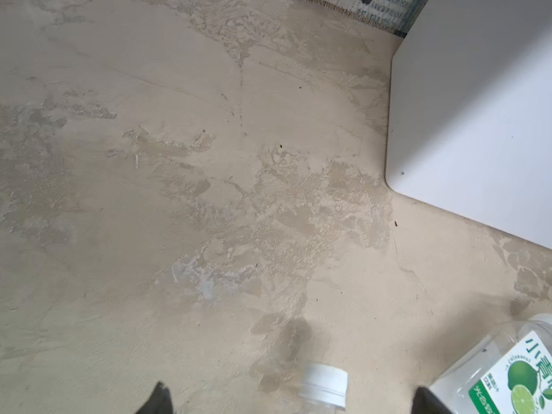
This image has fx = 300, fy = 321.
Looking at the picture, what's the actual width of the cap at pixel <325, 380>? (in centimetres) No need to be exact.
3 cm
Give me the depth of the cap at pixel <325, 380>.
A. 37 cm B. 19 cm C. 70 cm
B
